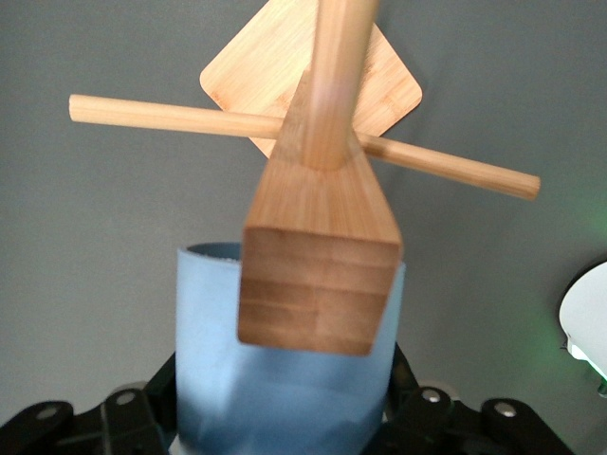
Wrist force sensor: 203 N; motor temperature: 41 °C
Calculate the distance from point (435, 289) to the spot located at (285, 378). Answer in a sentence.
The vector from point (435, 289) to the spot located at (285, 378) has a length of 41.4 cm.
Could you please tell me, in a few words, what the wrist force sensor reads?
203 N
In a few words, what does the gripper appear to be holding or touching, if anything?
A light blue cylindrical object
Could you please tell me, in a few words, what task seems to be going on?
Handling a blue cylinder near wooden pieces
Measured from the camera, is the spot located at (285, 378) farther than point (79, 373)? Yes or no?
no
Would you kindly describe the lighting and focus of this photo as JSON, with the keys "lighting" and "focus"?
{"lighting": "moderate indoor light", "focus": "slightly soft, with the nearest wooden part blurry"}
